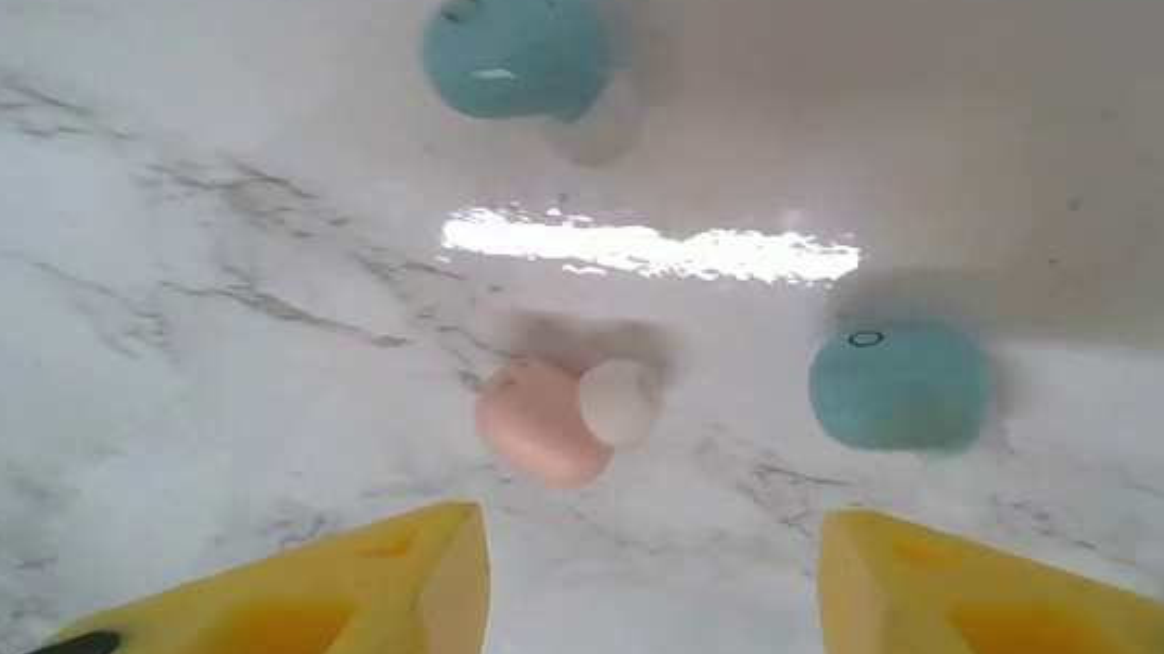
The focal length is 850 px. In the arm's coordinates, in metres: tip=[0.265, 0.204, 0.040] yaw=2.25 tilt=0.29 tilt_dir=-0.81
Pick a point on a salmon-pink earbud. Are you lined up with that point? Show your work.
Salmon-pink earbud: at (546, 420)
Going straight down, the gripper lands at: (725, 362)
Offset right in the picture: about -0.025 m
Offset up in the picture: about -0.008 m
Picture right, in the arm's axes = (cos(yaw), sin(yaw)) = (cos(2.25), sin(2.25)) = (-0.628, 0.778)
Picture up, in the arm's axes = (-sin(yaw), cos(yaw)) = (-0.778, -0.628)
Move = offset right * picture right + offset up * picture up = -0.025 * (-0.628, 0.778) + (-0.008) * (-0.778, -0.628) = (0.022, -0.014) m
Goal = tip + move = (0.265, 0.204) + (0.022, -0.014) = (0.287, 0.190) m
Length of the move = sqrt(0.022^2 + (-0.014)^2) = 0.026 m
Lined up (within 0.02 m)? 0.026 >= 0.02, so no
